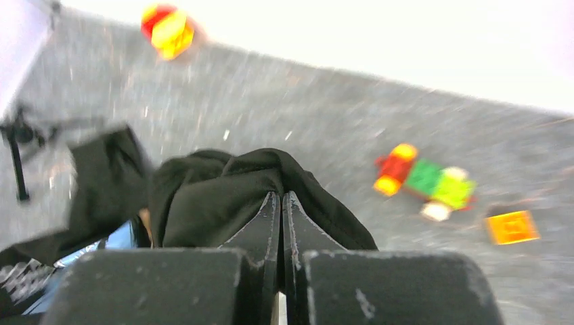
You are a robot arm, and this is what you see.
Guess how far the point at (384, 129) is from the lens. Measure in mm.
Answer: around 407 millimeters
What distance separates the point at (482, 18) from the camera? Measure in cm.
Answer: around 36.1 centimeters
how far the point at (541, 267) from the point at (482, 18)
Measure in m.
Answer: around 0.305 meters
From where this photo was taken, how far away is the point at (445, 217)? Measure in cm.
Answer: around 34.8 centimeters
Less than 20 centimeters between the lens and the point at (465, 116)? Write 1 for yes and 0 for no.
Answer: 0
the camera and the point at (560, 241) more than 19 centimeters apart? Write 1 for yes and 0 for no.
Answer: 1
